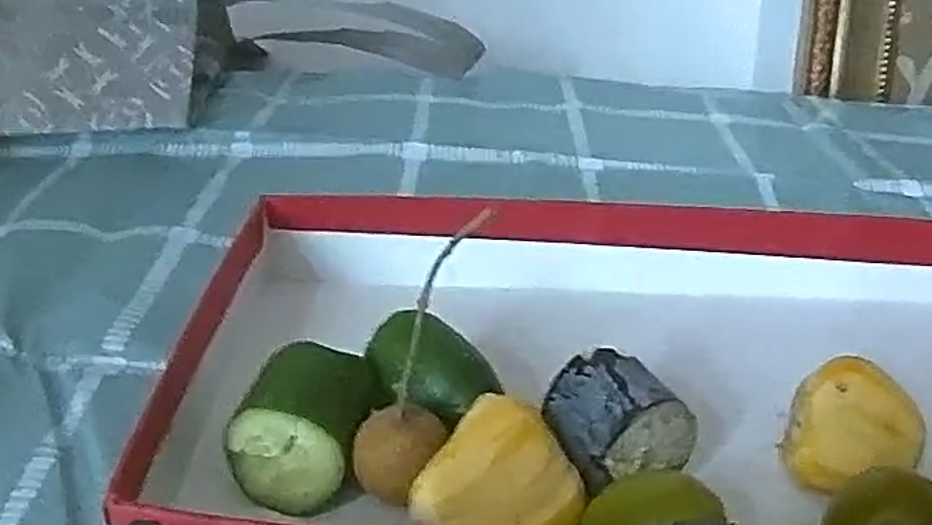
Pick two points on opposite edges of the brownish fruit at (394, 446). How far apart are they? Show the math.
Actual size ≈ 2.6 cm
Edge pixels: (366, 491), (419, 407)
Size in pixels = √((419 − 366)² + (491 − 407)²) = 99 px
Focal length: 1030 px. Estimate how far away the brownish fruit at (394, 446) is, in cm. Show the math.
Distance from the camera = focal length × actual size ÷ size in pixels = 1030 × 2.6 ÷ 99 = 27.1 cm
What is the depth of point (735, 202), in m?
0.487
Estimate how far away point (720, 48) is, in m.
0.831
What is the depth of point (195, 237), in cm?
43.7
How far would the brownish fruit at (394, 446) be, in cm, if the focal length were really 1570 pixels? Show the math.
Distance from the camera = focal length × actual size ÷ size in pixels = 1570 × 2.6 ÷ 99 = 41.2 cm
